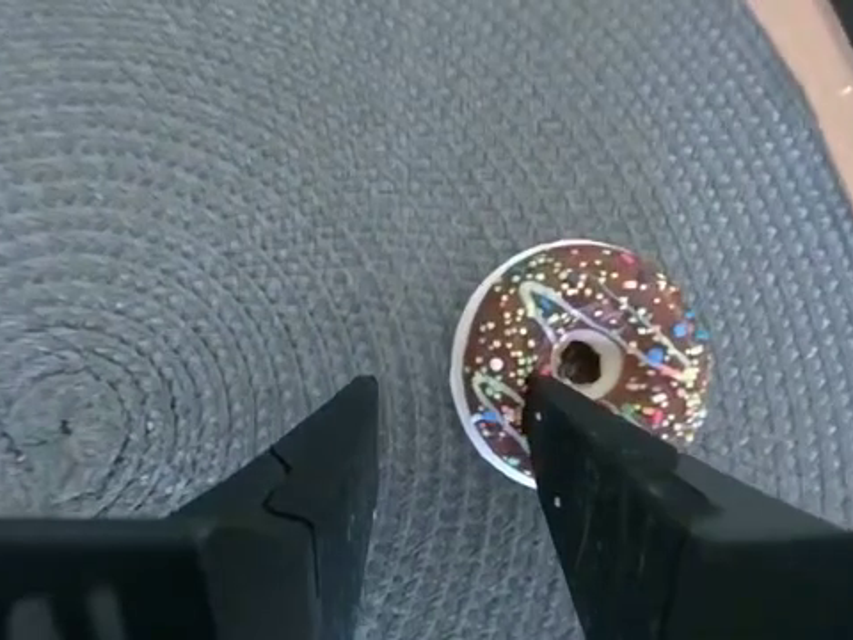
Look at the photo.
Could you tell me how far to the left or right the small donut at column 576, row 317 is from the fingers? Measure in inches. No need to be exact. 1 to the right
